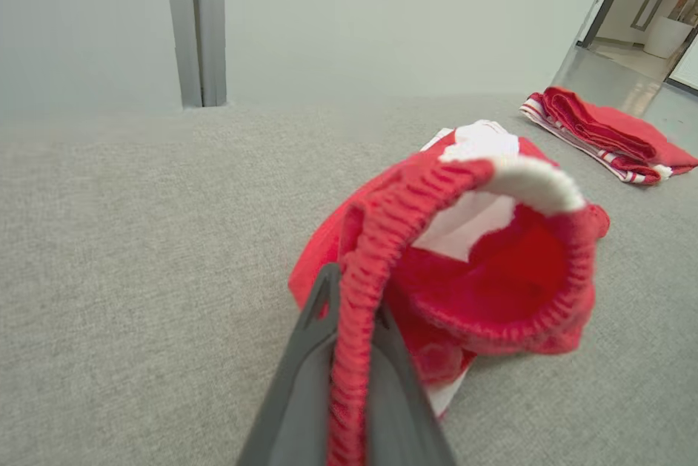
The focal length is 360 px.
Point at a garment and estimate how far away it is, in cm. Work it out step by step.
Position in the image: (610, 134)
Edge pixels: (544, 91), (670, 175)
Apparent size = √((670 - 544)² + (175 - 91)²) = 151 px
Physical size ≈ 16.2 cm
Depth = focal length · physical size / apparent size = 360 · 16.2 / 151 = 38.6 cm
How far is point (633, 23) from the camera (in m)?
3.46
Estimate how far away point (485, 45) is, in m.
0.83
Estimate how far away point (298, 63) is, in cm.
65.4
